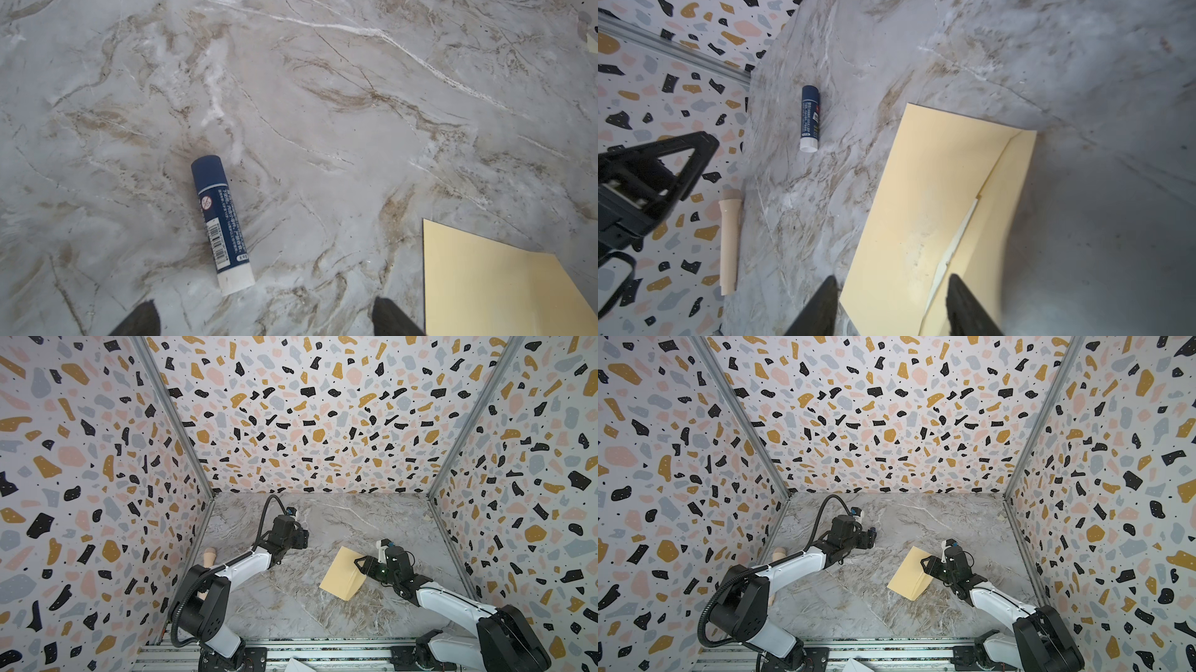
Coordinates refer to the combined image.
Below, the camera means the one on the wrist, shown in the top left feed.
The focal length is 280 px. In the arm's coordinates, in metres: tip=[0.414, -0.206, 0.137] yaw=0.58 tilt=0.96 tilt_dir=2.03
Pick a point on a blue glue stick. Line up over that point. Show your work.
Blue glue stick: pixel (221, 226)
Where the gripper would land: (234, 319)
Offset right in the picture ≈ -0.015 m
Offset up in the picture ≈ 0.056 m
Picture right, in the arm's axes = (cos(yaw), sin(yaw)) = (cos(0.58), sin(0.58)) = (0.836, 0.548)
Picture up, in the arm's axes = (-sin(yaw), cos(yaw)) = (-0.548, 0.836)
Move = offset right × picture right + offset up × picture up = -0.015 × (0.836, 0.548) + 0.056 × (-0.548, 0.836) = (-0.043, 0.039) m
Target = tip + move = (0.414, -0.206) + (-0.043, 0.039) = (0.371, -0.167) m
Distance to move = √((-0.043)² + 0.039²) = 0.058 m
Lined up already (within 0.02 m)? 0.058 ≥ 0.02, so no
